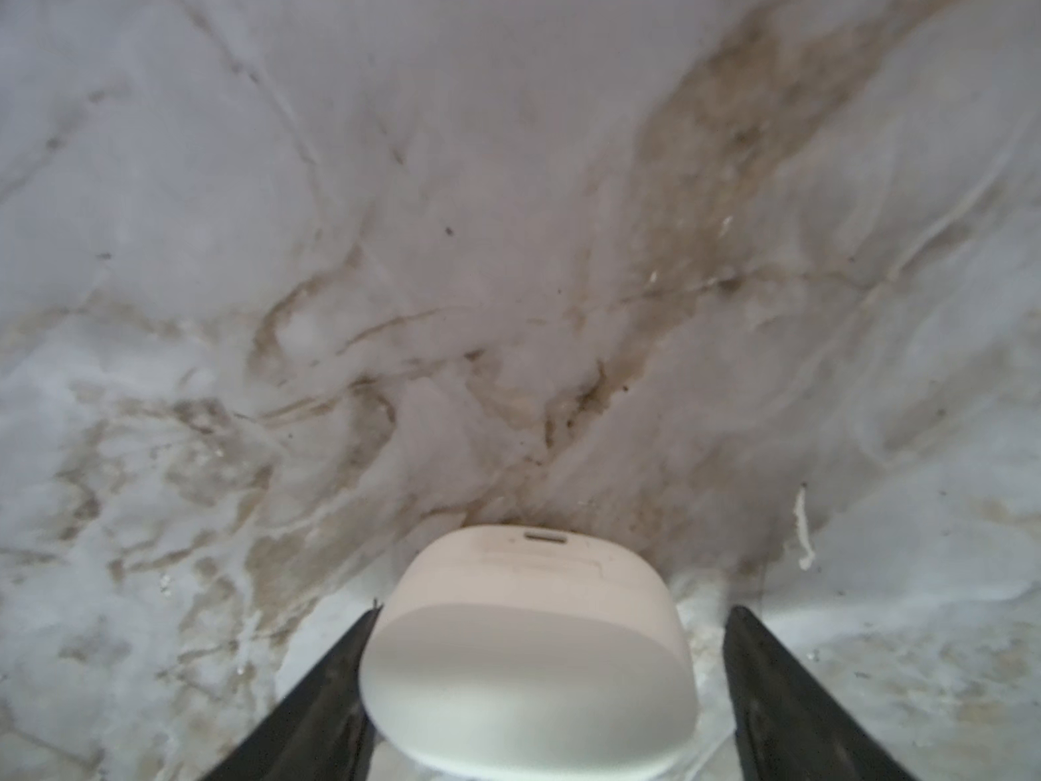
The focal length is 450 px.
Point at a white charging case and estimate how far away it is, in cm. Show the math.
Location: (524, 669)
Opposite edges: (364, 653), (689, 653)
Span in pixels = 689 - 364 = 325 px
Real span ≈ 5.5 cm
Depth = focal length × real span / span in pixels = 450 × 5.5 / 325 = 7.6 cm
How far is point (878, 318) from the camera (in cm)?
7.8
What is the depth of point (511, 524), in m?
0.10
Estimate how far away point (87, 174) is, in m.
0.08
